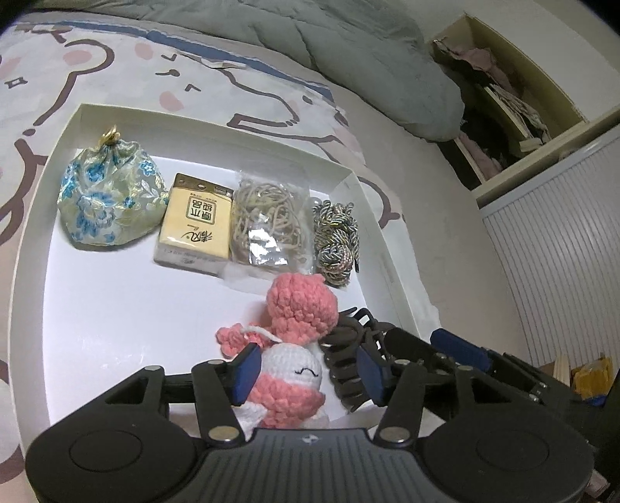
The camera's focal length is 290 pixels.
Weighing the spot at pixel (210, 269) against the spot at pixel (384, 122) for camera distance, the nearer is the spot at pixel (210, 269).
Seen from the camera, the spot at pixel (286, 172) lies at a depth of 30.6 cm.
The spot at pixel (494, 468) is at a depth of 4.1 cm.
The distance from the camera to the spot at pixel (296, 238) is 25.5 cm.
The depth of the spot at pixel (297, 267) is 24.7 cm.
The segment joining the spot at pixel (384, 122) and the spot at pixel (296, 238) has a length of 69.3 cm.
